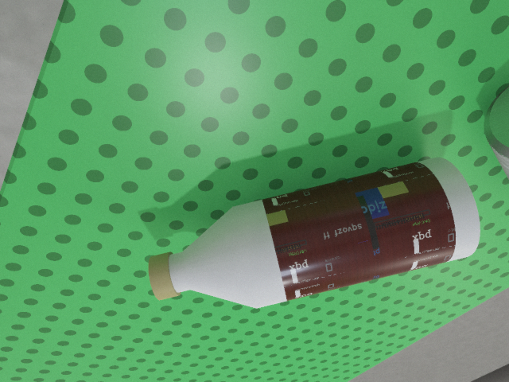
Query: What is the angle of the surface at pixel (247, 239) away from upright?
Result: 20°
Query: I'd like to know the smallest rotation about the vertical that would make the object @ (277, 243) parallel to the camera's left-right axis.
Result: 10°
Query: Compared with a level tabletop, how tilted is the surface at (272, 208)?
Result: 78°
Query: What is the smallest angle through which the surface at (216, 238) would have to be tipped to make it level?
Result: 88°
